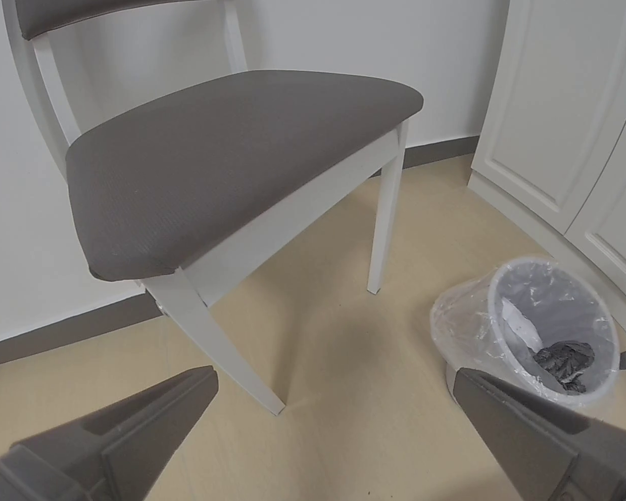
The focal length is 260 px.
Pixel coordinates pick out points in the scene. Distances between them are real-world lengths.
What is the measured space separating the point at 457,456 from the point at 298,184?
0.51 m

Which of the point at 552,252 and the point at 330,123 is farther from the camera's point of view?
the point at 552,252

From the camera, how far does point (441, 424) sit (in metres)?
0.39

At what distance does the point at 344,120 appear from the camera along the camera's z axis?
8.20 inches

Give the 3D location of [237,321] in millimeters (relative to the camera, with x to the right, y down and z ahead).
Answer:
(-171, 159, 572)

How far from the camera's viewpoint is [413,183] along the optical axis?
0.91 metres

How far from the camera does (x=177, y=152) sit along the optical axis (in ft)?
0.60

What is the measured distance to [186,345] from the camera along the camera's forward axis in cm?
53.9

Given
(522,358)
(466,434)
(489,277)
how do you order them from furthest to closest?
(466,434) → (489,277) → (522,358)

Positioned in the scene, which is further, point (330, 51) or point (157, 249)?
point (330, 51)

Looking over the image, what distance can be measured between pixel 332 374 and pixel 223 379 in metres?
0.22

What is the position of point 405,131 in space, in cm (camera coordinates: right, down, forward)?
(12.9, -16.8, 33.4)

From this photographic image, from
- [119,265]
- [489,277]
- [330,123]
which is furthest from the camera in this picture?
[489,277]

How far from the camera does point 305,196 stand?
22.1 centimetres

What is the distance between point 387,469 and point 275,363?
0.937 ft

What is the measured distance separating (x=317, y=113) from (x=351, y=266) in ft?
1.57

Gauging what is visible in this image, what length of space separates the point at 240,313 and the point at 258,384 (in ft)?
0.90

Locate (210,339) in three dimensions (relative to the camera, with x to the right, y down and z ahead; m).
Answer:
(-0.094, 0.081, 0.224)

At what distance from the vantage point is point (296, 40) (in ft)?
1.79

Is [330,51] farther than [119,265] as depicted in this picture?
Yes

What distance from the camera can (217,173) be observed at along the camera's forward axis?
6.05 inches

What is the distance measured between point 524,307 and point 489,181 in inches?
23.65

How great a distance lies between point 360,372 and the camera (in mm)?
476
